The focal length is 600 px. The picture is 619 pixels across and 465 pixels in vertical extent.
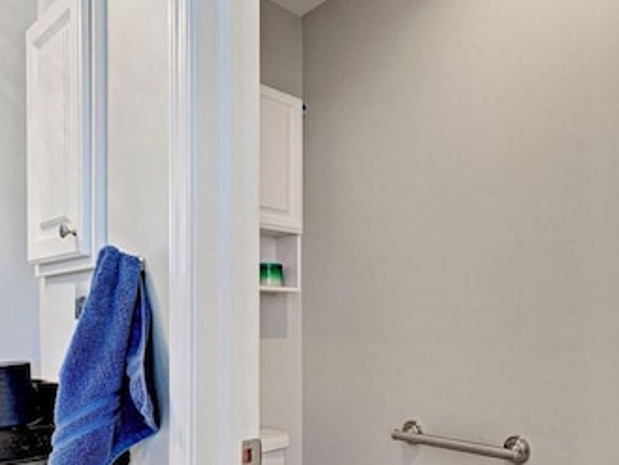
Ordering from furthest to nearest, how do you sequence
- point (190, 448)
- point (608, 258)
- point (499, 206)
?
point (499, 206), point (608, 258), point (190, 448)

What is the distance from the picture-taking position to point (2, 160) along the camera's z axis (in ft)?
6.38

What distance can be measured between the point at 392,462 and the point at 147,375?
1.13 metres

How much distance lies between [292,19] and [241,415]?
6.29 feet

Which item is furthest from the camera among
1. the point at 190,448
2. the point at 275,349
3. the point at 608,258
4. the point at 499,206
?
the point at 275,349

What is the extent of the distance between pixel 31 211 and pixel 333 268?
3.30 ft

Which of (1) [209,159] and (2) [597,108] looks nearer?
(1) [209,159]

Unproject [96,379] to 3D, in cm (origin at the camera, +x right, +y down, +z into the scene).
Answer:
(-39, 28, 119)

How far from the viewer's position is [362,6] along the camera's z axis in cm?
234

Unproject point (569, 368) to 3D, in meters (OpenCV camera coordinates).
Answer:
(0.71, 0.37, 1.52)

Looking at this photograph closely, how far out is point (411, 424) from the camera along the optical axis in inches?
76.1

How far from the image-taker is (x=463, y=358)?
1.81m

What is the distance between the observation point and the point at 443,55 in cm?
200

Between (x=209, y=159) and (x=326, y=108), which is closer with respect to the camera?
(x=209, y=159)

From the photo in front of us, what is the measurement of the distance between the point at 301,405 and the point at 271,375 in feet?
0.60

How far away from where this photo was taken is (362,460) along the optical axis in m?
2.13

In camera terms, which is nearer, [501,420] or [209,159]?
[209,159]

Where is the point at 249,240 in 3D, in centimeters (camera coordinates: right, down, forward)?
(-10, 2, 114)

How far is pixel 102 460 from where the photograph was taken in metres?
1.16

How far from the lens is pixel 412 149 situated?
2.06 metres

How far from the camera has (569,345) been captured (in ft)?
5.01

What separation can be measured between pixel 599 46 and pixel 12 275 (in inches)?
69.7

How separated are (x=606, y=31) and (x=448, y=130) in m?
0.57
